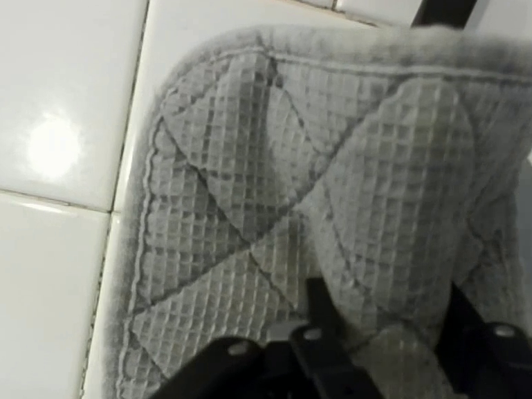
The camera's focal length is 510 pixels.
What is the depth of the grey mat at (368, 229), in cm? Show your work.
True size ≈ 12.2 cm
Endpoints: (122, 228), (519, 230)
Size in pixels = √((519 - 122)² + (230 - 228)²) = 397 px
Distance from the camera = focal length × true size / size in pixels = 510 × 12.2 / 397 = 15.7 cm
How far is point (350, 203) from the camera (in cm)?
13.1
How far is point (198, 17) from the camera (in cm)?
22.6
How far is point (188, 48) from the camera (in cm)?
22.8
